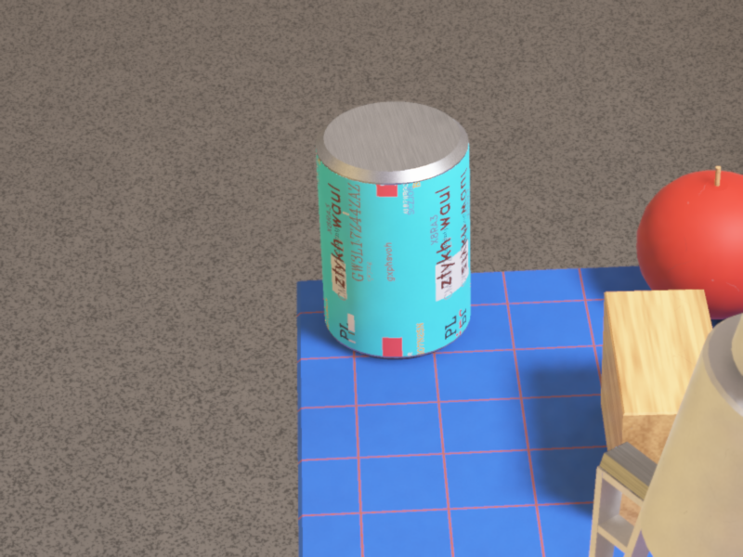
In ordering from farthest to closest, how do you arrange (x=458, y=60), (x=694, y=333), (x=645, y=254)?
1. (x=458, y=60)
2. (x=645, y=254)
3. (x=694, y=333)

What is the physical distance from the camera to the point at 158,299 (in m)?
2.74

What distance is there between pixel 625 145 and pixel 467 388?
1955mm

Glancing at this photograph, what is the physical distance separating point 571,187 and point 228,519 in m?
0.77

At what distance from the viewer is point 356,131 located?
1079mm

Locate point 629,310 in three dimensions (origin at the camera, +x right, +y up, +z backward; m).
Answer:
(0.118, -0.015, -1.024)

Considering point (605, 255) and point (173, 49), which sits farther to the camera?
point (173, 49)

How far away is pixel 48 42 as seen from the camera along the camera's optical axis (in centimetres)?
330.4

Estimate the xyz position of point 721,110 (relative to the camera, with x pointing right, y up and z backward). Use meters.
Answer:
(0.482, 0.233, -3.076)

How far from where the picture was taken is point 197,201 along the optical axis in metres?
2.92

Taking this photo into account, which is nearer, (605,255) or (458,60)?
(605,255)

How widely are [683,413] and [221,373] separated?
2021mm

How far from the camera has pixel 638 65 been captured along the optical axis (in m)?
3.19

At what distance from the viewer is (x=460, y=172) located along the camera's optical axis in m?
1.06

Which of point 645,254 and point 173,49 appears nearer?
point 645,254

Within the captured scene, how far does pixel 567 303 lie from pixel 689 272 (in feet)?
0.26

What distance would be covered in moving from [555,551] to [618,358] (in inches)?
3.55

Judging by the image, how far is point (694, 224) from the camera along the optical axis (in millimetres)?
1088

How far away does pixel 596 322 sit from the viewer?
44.50 inches

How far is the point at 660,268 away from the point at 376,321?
143 millimetres

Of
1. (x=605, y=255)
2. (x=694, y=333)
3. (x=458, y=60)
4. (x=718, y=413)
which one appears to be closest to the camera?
(x=718, y=413)

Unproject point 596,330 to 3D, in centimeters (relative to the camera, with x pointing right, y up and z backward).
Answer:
(11.4, -2.6, -112.4)

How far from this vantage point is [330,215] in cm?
107.6
